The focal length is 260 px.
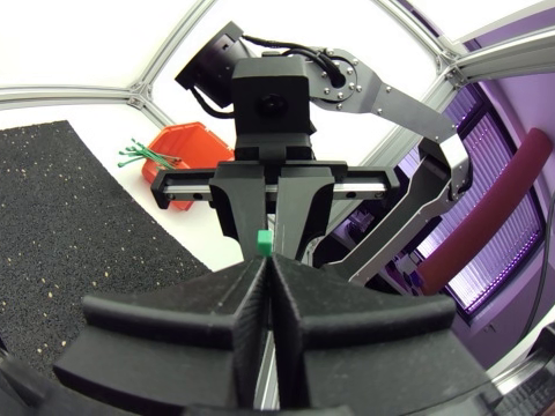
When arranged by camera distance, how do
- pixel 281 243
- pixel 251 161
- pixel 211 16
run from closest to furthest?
pixel 281 243 → pixel 251 161 → pixel 211 16

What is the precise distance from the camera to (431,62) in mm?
614

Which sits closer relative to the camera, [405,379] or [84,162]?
[405,379]

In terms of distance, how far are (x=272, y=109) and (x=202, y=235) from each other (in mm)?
435

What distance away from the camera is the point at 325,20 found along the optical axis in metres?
0.62

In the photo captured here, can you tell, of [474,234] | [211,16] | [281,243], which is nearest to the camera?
[281,243]

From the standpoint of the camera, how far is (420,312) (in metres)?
0.04

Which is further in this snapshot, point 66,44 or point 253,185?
point 66,44

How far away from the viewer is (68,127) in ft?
1.29

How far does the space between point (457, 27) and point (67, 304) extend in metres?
0.94

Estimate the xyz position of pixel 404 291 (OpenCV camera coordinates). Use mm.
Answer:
(806, 545, 1477)

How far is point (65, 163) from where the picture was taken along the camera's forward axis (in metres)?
0.34

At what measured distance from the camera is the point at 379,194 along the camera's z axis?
165mm

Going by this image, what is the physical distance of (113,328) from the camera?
36 mm

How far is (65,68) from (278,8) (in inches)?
24.32

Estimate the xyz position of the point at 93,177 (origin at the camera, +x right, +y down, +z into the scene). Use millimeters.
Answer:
(-326, -49, 380)

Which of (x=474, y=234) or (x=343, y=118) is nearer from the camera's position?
(x=343, y=118)

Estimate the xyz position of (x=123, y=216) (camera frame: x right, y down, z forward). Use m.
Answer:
(-0.256, 0.018, 0.382)

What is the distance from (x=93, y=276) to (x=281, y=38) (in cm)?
74.5

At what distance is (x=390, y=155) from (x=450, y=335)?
0.74m

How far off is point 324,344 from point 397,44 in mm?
843

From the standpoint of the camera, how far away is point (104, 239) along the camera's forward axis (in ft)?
1.06

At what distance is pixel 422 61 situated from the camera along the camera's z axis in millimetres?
619
